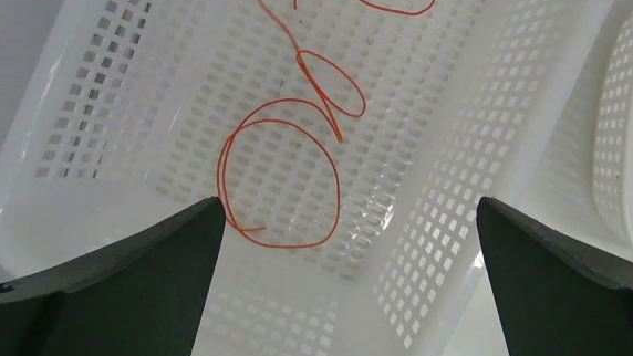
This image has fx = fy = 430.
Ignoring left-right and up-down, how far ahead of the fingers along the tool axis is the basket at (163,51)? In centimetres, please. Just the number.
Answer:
18.8
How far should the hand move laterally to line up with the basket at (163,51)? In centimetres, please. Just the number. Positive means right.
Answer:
-12.7
